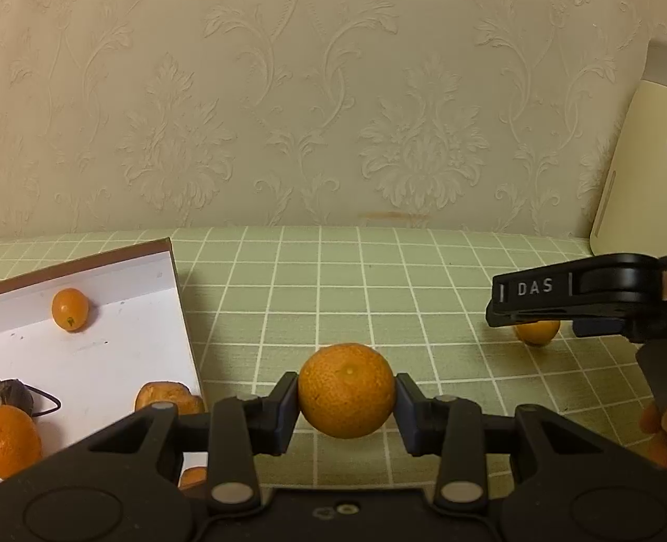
The point at 530,482 appears at a camera distance of 5.7cm.
The distance separating the point at 643,448 and the point at 328,409 is roughly 21.1cm.
The actual distance between the point at 389,402 and the point at 117,15 is close to 42.7cm.
Of the point at 389,402 and the point at 643,448, the one in front from the camera's view is the point at 389,402.
As far as I can tell, the point at 117,15 is 29.1cm from the camera.
The depth at the point at 312,105 is 36.0cm.
